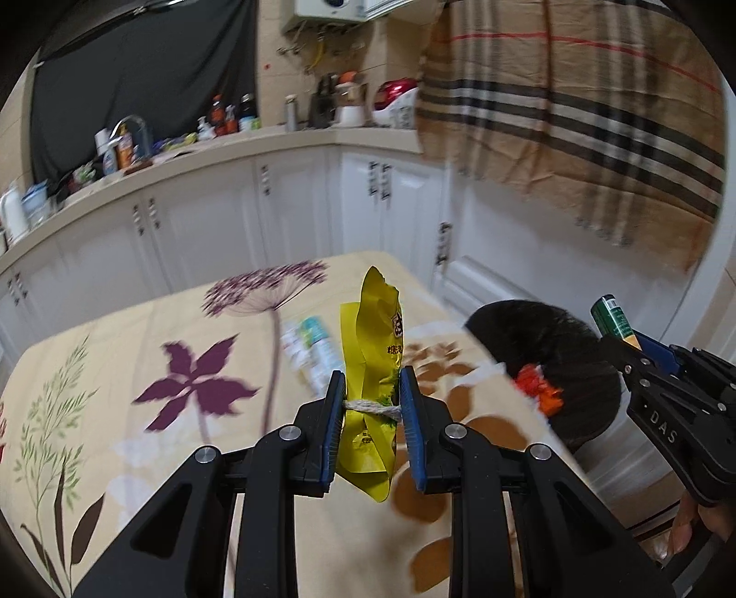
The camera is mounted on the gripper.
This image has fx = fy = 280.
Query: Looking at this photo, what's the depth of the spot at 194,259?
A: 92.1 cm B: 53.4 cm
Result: A
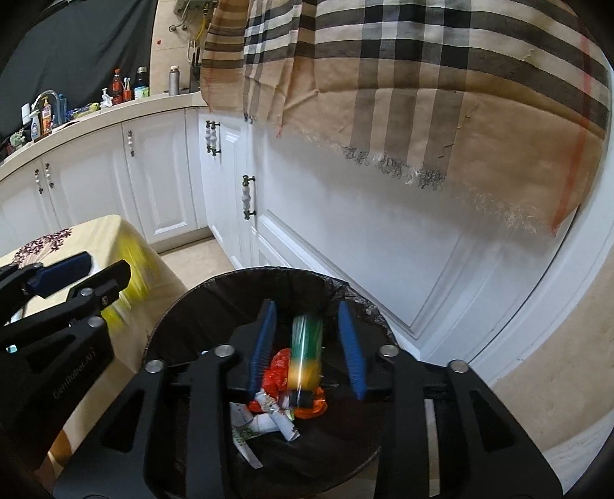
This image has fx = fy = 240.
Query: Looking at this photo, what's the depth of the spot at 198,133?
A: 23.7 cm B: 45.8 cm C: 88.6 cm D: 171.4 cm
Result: C
